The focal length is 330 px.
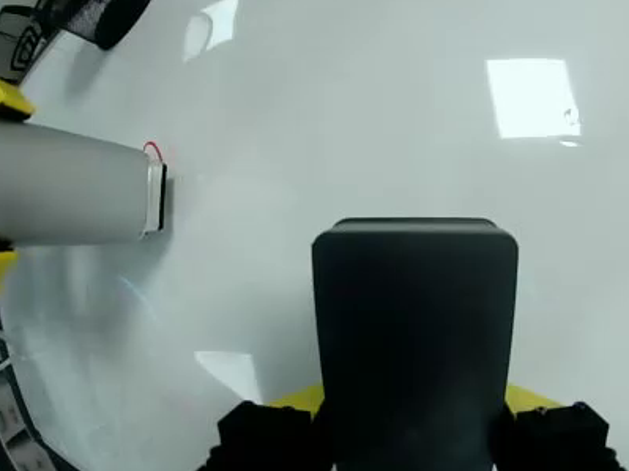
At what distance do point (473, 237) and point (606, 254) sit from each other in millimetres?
104

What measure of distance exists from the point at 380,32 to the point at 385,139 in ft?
0.199

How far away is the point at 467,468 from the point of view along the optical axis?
0.072 m

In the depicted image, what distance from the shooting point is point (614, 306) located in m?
0.107

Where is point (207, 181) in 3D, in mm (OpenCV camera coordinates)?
(-61, -30, 179)

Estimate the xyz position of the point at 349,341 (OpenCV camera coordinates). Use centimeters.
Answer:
(0.8, 2.6, 7.8)

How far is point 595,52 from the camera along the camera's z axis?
0.106 m

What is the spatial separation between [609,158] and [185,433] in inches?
12.25

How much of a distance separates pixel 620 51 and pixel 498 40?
0.074m

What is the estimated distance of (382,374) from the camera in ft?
0.251

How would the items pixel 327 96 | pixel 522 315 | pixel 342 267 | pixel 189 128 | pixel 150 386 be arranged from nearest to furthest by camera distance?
pixel 342 267 → pixel 522 315 → pixel 327 96 → pixel 189 128 → pixel 150 386

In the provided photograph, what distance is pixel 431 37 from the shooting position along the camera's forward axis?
137 millimetres

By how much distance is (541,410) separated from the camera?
2.51 inches

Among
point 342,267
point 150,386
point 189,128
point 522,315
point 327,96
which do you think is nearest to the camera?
point 342,267

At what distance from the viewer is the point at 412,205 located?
0.463 ft

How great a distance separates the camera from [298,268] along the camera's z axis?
6.31 inches

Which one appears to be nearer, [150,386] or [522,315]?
[522,315]

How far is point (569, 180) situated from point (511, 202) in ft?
0.104

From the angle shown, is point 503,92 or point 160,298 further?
point 160,298

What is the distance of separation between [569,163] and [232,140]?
0.556 ft

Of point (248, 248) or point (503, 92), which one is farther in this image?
point (248, 248)

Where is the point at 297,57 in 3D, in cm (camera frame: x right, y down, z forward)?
(-1.5, -9.4, 16.0)

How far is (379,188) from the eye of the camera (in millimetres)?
146
